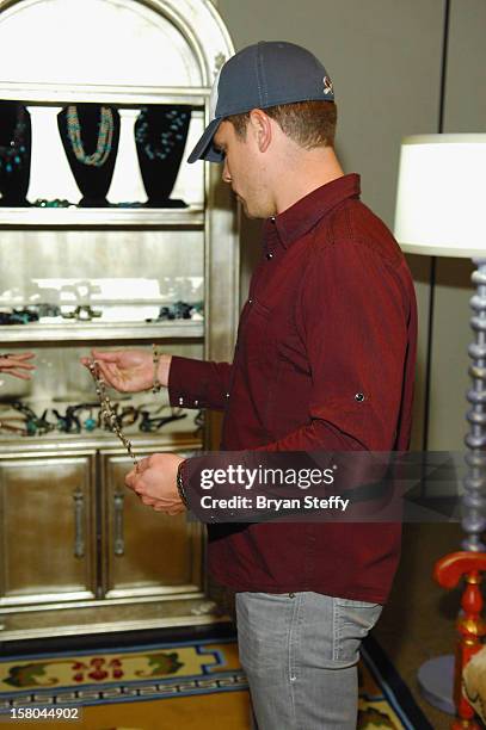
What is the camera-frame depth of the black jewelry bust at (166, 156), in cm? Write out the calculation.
Opposite edges: (164, 104), (156, 207)
Real size parallel to the image plane ≈ 34.4 cm
Apparent size = √((164 − 156)² + (207 − 104)²) = 103 px
Focal length ≈ 910 px
Distance = focal length × real size / apparent size = 910 × 34.4 / 103 = 303.9 cm
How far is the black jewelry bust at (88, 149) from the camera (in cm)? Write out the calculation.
Opposite edges: (87, 103), (87, 207)
Real size parallel to the image plane ≈ 34.3 cm
Apparent size = 207 − 103 = 104 px
Distance = focal length × real size / apparent size = 910 × 34.3 / 104 = 300.1 cm
